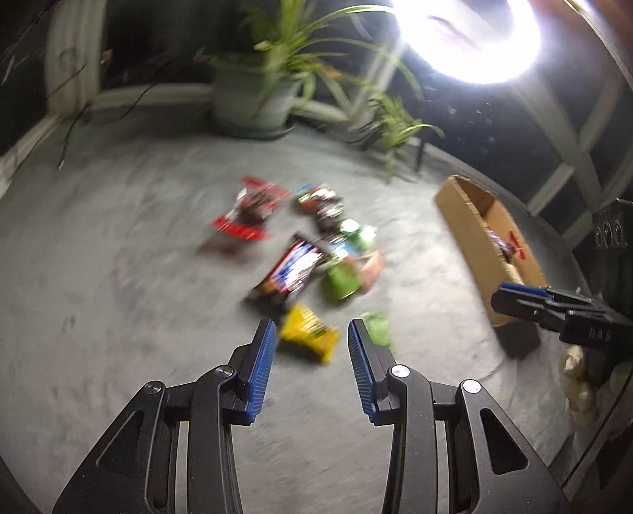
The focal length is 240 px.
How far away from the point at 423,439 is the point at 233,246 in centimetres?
20.7

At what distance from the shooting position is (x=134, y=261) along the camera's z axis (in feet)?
0.57

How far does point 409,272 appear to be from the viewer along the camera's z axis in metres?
0.27

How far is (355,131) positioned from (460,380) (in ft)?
1.63

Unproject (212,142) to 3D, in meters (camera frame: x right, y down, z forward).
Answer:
(-0.145, -0.174, 0.304)

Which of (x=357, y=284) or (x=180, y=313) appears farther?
(x=357, y=284)

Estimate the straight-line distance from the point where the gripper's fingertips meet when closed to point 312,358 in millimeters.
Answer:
63

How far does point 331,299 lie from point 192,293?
0.12 meters

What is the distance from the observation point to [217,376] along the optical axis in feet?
0.25

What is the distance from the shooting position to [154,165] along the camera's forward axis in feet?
0.81

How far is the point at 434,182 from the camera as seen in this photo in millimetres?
454

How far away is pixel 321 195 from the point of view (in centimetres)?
26.9

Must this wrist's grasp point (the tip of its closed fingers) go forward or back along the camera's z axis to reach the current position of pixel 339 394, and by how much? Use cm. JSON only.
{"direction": "forward", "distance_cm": 3.7}

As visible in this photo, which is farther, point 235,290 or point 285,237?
point 285,237

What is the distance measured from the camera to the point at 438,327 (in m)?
0.23

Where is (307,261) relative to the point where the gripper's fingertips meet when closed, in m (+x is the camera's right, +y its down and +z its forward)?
(-0.004, -0.036, 0.078)

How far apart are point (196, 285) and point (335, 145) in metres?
0.34

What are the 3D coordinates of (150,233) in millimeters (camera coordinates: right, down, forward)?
(-154, -28, 195)

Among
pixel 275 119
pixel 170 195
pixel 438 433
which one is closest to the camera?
pixel 438 433

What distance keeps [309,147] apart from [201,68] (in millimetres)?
333

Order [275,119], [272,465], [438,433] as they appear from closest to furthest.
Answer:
[272,465] → [438,433] → [275,119]

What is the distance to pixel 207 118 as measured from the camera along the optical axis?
1.093ft

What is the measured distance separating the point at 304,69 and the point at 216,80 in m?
0.13

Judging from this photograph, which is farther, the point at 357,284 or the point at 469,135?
the point at 469,135

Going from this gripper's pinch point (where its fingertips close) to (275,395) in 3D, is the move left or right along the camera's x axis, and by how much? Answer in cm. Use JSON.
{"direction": "left", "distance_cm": 2.6}

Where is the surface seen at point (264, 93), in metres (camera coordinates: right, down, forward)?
(-0.049, -0.174, 0.205)

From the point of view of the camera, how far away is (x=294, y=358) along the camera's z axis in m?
0.17
